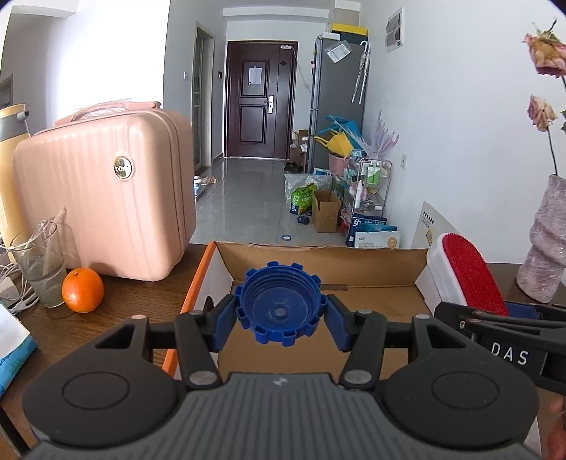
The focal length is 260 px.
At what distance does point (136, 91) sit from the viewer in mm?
1993

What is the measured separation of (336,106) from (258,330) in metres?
2.811

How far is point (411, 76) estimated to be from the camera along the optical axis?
4.386 feet

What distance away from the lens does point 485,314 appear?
11.0 centimetres

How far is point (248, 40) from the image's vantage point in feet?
11.357

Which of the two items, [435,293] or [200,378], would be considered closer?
[200,378]

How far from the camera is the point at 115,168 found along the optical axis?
254 millimetres

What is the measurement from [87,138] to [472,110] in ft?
4.121

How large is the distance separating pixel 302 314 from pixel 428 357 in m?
0.088

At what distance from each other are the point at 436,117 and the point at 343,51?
1.664 meters

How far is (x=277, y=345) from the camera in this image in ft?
0.910

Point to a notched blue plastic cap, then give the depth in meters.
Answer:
(279, 306), 0.150 meters

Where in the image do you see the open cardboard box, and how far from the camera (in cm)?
(319,262), 35.2 cm

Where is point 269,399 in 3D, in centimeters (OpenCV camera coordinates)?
(-0.3, 3.7, 5.1)

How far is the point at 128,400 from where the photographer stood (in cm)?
4.4

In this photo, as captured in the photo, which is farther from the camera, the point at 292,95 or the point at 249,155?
the point at 249,155

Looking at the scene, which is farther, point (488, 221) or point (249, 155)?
point (249, 155)

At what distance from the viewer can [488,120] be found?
713mm

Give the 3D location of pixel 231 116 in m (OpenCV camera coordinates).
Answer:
(-0.855, -2.033, 4.127)
